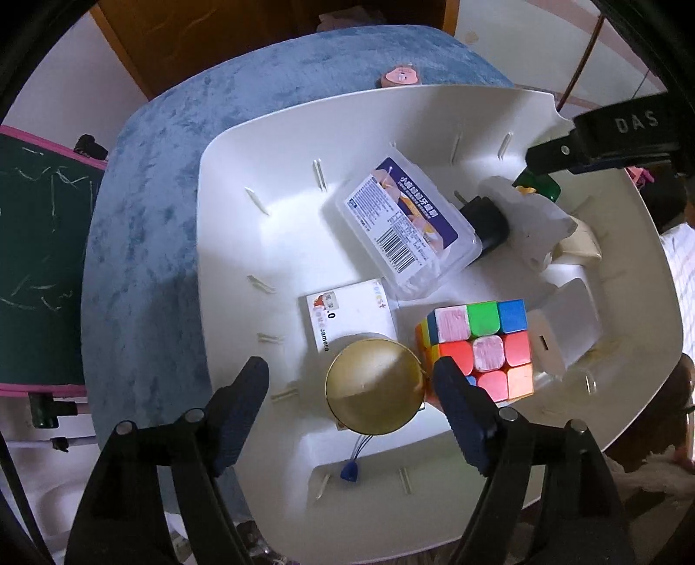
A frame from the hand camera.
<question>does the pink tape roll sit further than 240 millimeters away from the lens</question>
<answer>Pink tape roll not visible.</answer>
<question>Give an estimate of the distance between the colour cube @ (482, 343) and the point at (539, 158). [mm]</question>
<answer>114</answer>
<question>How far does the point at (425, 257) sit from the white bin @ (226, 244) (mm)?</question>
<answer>112</answer>
